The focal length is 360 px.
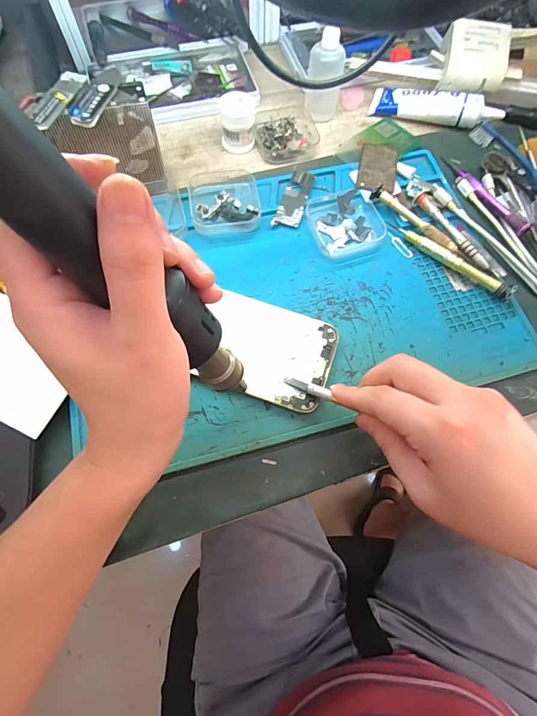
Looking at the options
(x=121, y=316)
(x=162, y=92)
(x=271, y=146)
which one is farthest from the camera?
(x=162, y=92)

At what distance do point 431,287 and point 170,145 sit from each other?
0.301m

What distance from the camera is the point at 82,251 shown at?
13.3 centimetres

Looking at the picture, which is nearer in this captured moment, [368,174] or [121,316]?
[121,316]

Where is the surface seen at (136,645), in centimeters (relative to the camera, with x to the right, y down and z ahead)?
(-30.5, 66.7, 83.9)

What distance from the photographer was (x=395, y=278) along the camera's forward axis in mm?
323

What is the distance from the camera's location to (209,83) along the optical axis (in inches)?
15.93

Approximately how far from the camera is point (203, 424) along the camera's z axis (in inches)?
10.67

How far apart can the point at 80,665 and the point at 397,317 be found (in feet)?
3.398

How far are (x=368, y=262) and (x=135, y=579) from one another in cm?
92.1

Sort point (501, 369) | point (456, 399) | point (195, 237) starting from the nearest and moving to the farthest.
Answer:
point (456, 399) < point (501, 369) < point (195, 237)

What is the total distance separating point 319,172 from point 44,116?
0.236 m

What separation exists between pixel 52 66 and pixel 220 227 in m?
0.262

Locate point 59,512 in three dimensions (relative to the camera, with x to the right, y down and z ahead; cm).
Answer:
(-9.8, 7.3, 17.0)

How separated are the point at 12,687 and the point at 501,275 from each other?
44.8cm

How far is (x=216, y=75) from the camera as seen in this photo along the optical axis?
0.409 meters

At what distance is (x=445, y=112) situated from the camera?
383mm

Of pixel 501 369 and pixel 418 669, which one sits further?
pixel 418 669

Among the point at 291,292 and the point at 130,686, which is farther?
the point at 130,686

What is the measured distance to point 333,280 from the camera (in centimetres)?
32.1

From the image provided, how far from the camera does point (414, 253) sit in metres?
0.334

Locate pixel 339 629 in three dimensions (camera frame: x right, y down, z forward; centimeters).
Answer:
(8.0, 30.6, 40.7)

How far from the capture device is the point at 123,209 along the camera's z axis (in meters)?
0.124
